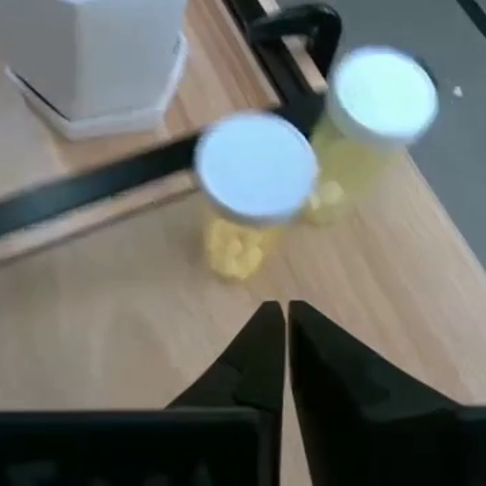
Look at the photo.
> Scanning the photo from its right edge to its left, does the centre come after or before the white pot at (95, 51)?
before
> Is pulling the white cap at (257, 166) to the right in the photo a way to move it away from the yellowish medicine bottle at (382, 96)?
no
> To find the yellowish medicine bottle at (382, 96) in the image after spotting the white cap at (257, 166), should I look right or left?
right
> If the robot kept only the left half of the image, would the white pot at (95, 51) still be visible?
yes
